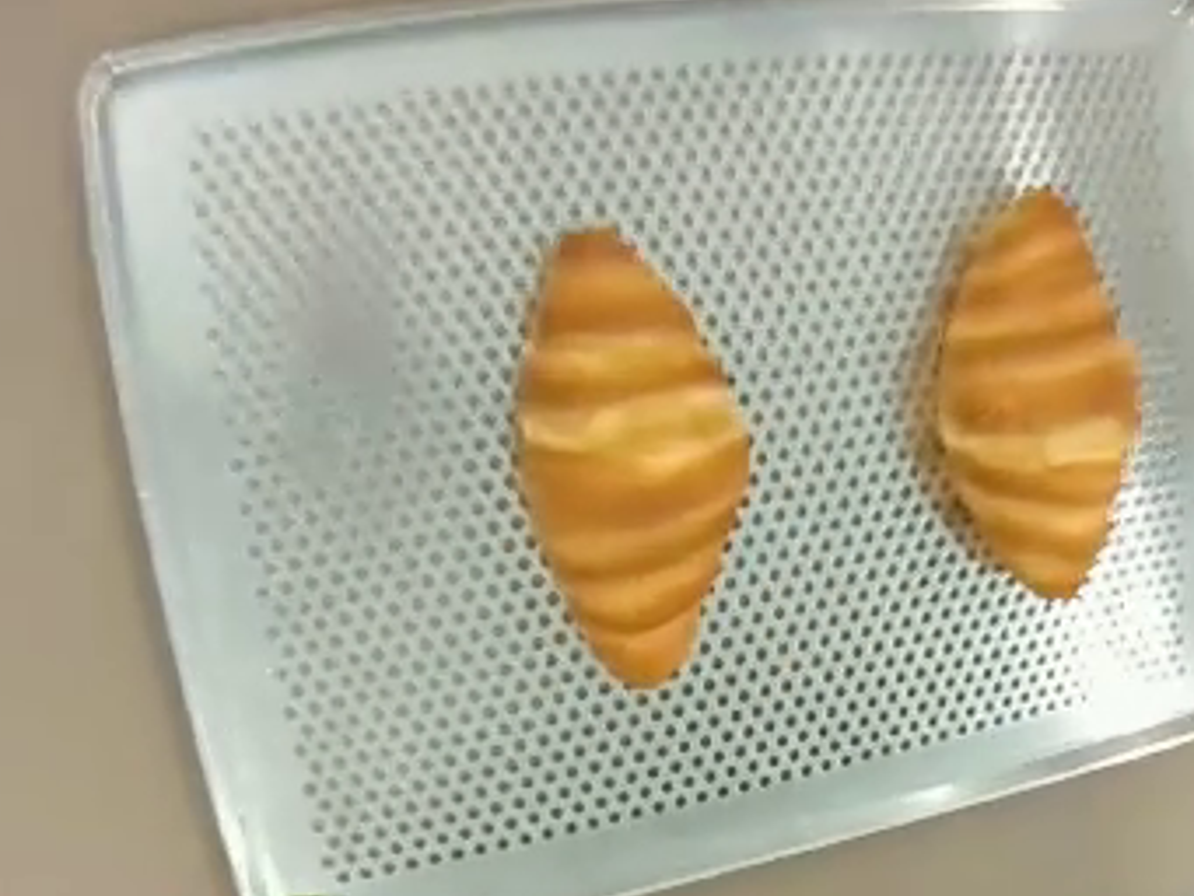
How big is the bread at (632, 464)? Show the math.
Physical size ≈ 13.8 cm
Opposite edges: (632, 246), (632, 684)
Size in the image = 684 - 246 = 438 px
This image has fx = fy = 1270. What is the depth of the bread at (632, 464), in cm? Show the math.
Depth = focal length × physical size / size in the image = 1270 × 13.8 / 438 = 40.0 cm
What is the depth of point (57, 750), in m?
0.381
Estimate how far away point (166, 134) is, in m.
0.347
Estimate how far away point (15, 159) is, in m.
0.335
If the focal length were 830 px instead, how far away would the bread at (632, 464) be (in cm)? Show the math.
Depth = focal length × physical size / size in the image = 830 × 13.8 / 438 = 26.2 cm
